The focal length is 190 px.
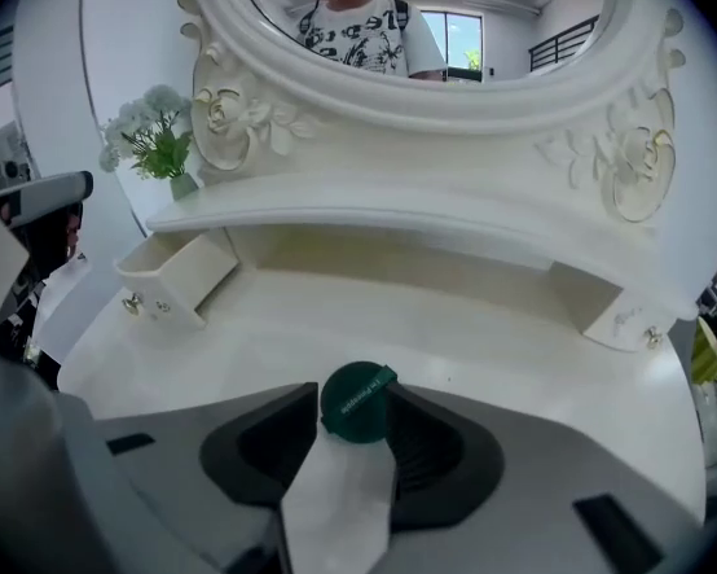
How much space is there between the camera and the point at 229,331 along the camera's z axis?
16.7 cm

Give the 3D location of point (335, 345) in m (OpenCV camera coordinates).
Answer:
(-0.019, 0.049, 0.159)

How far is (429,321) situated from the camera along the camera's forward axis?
0.566 ft

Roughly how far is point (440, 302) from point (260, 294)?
0.190 meters

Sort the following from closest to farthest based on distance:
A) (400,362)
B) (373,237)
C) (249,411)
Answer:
(249,411), (400,362), (373,237)

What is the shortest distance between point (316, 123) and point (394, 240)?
0.560ft

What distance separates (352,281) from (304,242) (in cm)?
10.5

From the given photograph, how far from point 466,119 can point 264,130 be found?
228 mm

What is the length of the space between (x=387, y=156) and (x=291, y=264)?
0.168m

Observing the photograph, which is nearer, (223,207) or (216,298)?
(223,207)

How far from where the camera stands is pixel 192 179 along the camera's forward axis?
25.5 cm

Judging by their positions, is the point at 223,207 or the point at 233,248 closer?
the point at 223,207

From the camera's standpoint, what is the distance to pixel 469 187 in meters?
0.171

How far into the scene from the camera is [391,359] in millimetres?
150

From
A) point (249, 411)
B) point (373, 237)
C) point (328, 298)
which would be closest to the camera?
point (249, 411)

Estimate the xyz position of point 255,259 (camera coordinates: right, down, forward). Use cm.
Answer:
(-13.0, -3.5, 22.7)

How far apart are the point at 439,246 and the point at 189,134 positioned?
44.2 cm

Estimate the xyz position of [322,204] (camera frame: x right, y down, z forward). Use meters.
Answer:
(-0.026, -0.062, 0.138)

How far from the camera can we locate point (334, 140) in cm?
18.9

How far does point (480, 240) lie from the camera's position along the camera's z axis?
11.2cm

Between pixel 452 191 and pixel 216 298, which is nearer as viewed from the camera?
pixel 452 191

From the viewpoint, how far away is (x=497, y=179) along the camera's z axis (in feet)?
0.555

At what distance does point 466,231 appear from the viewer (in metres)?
0.113
